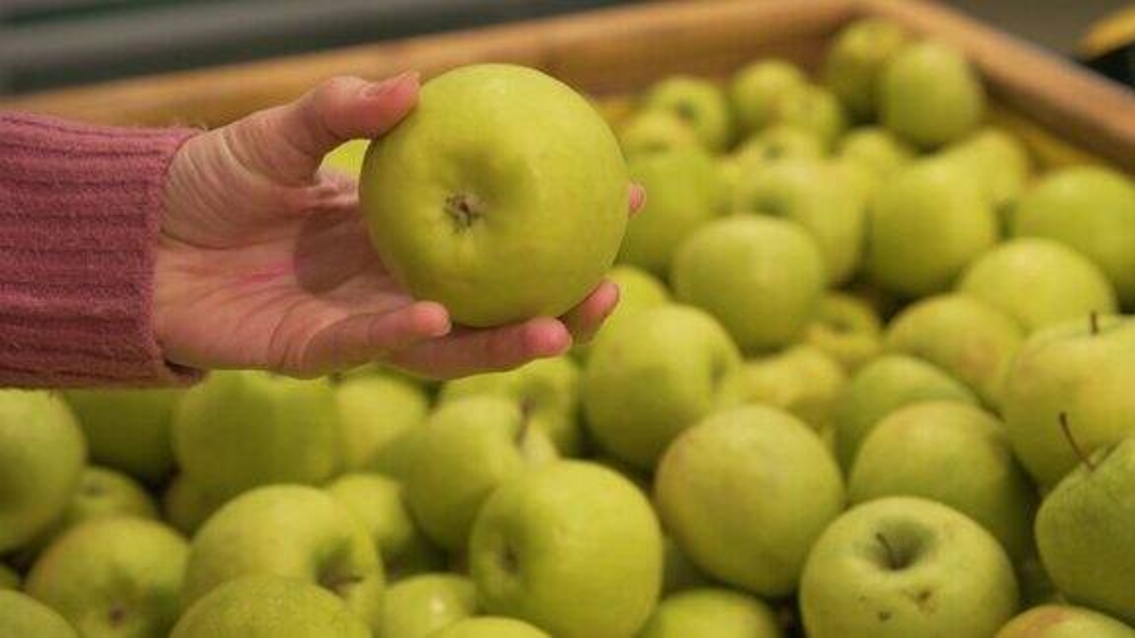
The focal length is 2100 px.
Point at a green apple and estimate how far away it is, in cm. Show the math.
Position in the image: (497, 195)
Edge pixels: (361, 180), (625, 209)
Apparent size = √((625 - 361)² + (209 - 180)²) = 266 px
True size ≈ 8.0 cm
Distance from the camera = focal length × true size / apparent size = 2100 × 8.0 / 266 = 63.2 cm
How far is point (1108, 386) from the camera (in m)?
0.750
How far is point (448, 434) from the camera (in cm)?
83.3
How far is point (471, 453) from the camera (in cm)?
82.2
